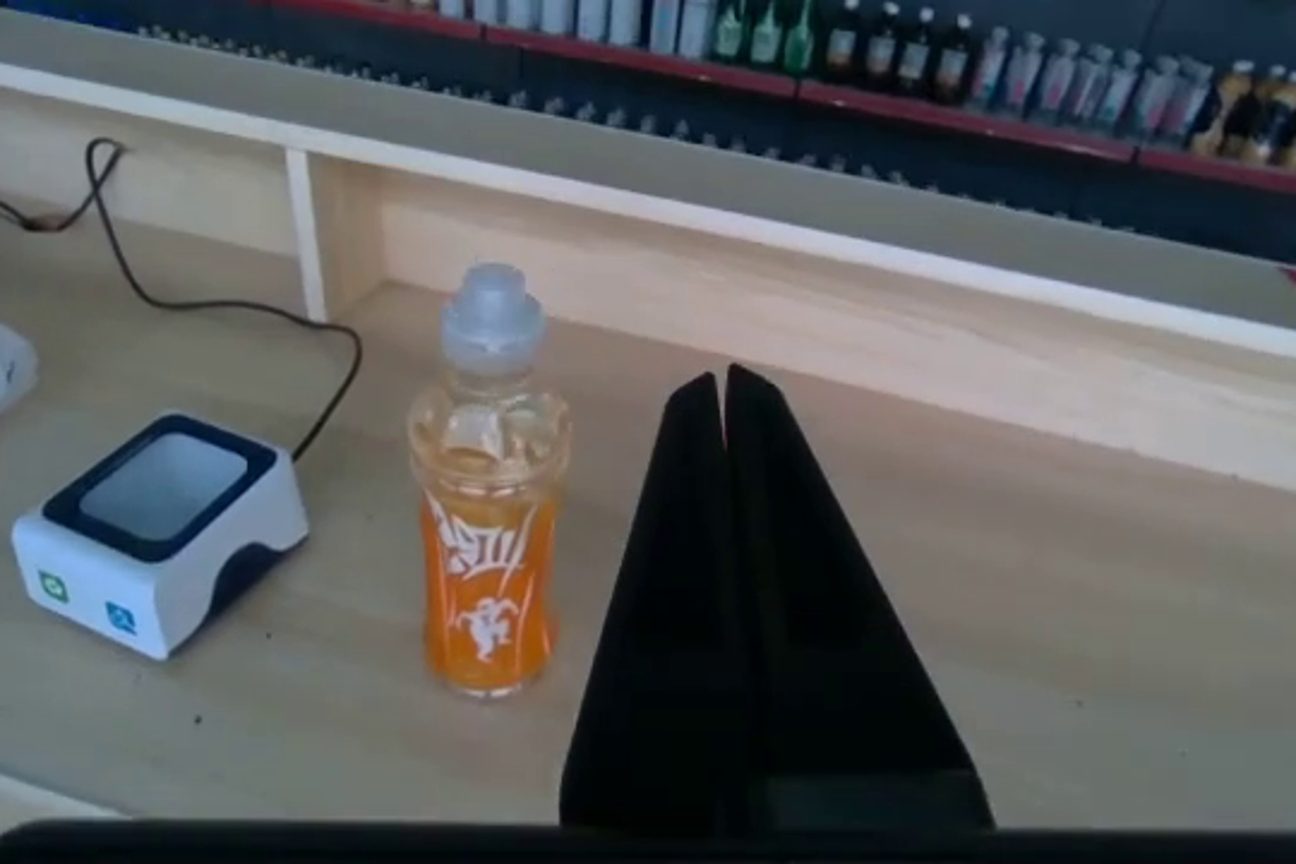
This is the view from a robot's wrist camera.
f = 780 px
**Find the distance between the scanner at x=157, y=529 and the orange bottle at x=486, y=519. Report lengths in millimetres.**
Approx. 193 mm

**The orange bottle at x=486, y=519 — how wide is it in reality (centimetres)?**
Approx. 5.7 cm

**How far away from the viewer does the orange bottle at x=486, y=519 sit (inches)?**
Approx. 12.6 in

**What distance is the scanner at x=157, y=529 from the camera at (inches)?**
Approx. 15.3 in

